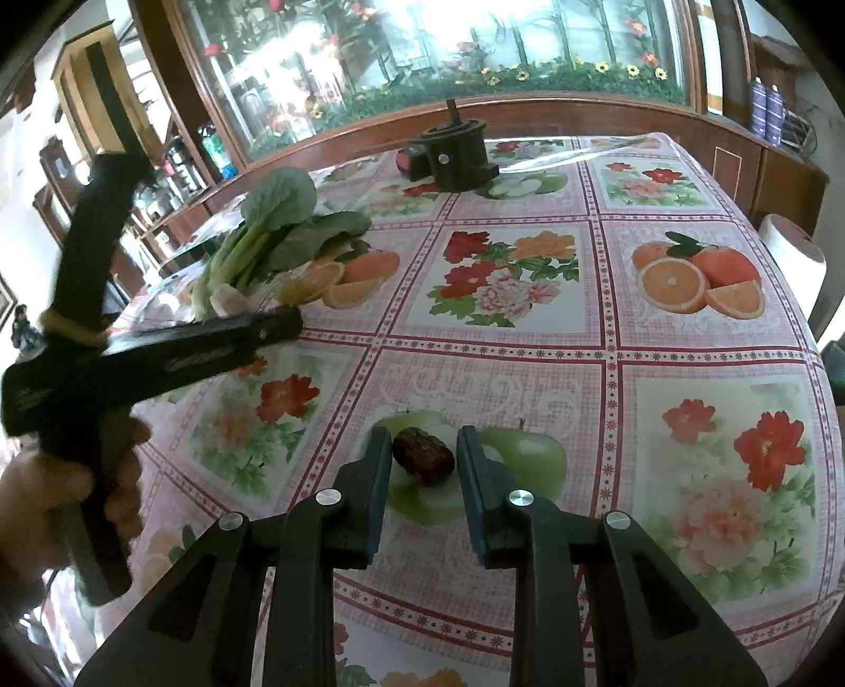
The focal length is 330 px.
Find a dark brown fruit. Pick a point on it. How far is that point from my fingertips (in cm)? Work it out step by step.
Where the fingertips would meet: pixel (422, 442), depth ≈ 12.9 cm
Dark brown fruit: pixel (426, 458), depth ≈ 11.6 cm
Ahead = object depth − fingertip depth = 11.6 − 12.9 = -1.3 cm
Right of the fingertips ≈ 0.1 cm
Down from the fingertips ≈ 0.3 cm
Distance = √(ahead² + right² + down²) = √((-1.3)² + 0.1² + 0.3²) = 1.3 cm
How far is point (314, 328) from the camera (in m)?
0.20
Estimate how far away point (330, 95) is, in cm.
88.9
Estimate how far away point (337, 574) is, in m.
0.10
